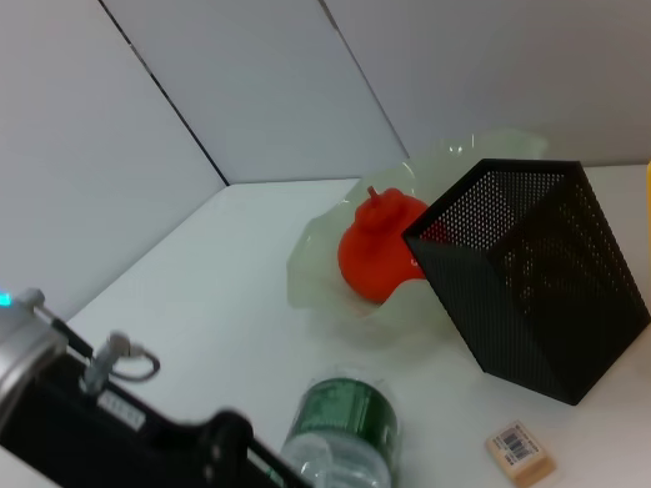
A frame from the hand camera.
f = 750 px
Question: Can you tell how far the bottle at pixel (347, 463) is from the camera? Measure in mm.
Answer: 384 millimeters.

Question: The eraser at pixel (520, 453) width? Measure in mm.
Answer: 23 millimeters.

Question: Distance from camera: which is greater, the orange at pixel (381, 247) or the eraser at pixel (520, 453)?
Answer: The orange.

